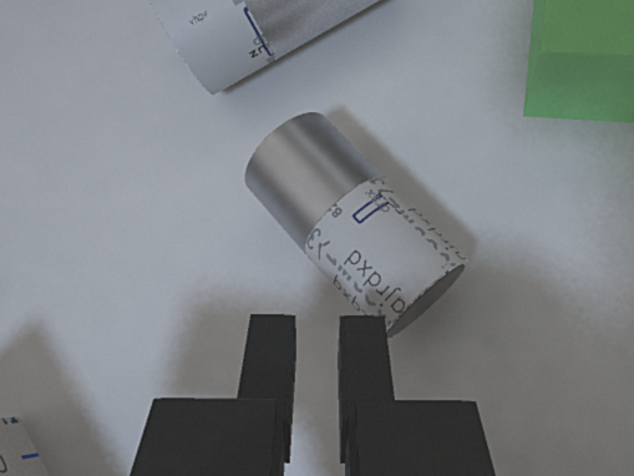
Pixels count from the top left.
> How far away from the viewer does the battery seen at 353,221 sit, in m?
Approximately 0.119 m
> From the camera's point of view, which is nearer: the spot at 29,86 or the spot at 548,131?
The spot at 548,131
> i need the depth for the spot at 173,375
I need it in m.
Approximately 0.148 m
